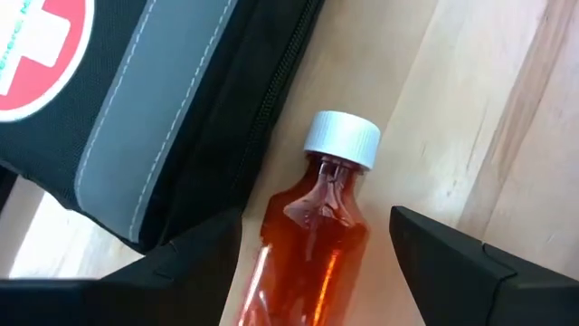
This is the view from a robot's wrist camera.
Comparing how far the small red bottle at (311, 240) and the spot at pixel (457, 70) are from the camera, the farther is the spot at pixel (457, 70).
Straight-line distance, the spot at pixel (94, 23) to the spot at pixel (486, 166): 16.2 centimetres.
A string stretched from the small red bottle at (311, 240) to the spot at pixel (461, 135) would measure 8.4 centimetres.
